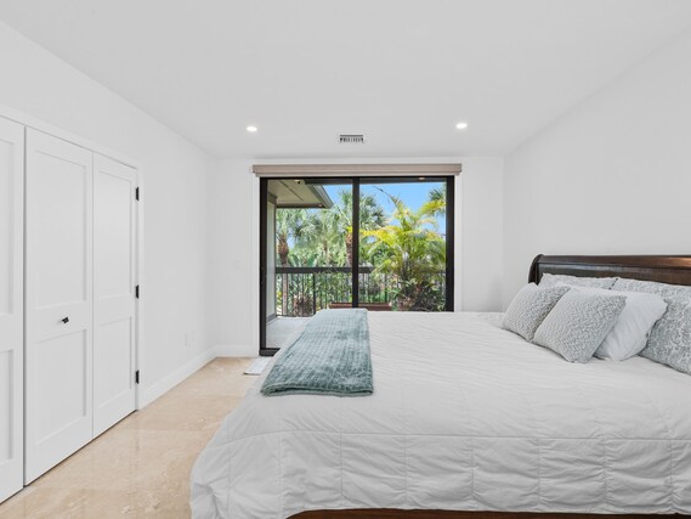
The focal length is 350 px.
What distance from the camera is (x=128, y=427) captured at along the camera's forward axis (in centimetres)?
256

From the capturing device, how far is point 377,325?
8.41ft

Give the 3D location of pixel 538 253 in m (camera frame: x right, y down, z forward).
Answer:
(1.82, -0.06, 3.30)

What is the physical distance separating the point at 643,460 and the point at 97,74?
3.44 m

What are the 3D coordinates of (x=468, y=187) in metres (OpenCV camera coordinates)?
(1.44, -0.84, 4.11)

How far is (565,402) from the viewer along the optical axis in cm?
125

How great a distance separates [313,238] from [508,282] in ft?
7.74

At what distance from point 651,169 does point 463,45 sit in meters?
1.31

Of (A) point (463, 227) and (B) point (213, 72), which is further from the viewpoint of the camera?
(A) point (463, 227)

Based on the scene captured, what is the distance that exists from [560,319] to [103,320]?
116 inches

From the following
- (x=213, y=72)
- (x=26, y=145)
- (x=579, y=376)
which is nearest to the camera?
(x=579, y=376)

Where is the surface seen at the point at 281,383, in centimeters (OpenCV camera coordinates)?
(-25, 48, 134)

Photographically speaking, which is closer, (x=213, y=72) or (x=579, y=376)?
(x=579, y=376)

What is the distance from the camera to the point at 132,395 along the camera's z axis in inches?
111

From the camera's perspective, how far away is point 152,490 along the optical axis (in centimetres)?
184

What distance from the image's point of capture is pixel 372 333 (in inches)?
90.2

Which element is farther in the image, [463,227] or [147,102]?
[463,227]

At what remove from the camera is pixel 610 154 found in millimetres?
2359

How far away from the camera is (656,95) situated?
6.56 feet

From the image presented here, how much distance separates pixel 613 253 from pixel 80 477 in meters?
3.56

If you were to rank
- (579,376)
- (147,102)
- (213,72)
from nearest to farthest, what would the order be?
1. (579,376)
2. (213,72)
3. (147,102)

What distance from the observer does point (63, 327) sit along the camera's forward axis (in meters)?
2.16

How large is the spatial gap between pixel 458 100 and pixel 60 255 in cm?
293
